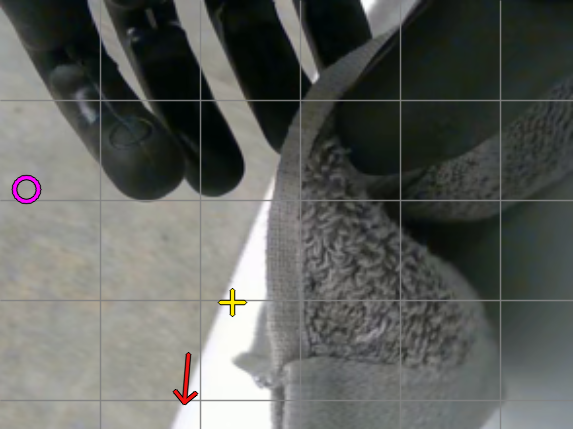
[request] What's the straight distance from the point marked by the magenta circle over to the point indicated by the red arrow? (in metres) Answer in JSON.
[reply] {"value_m": 0.319}
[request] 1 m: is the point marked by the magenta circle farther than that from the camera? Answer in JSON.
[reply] {"value": false}
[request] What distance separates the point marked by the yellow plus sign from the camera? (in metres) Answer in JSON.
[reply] {"value_m": 0.630}
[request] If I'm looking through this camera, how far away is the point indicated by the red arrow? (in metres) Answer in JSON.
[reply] {"value_m": 0.642}
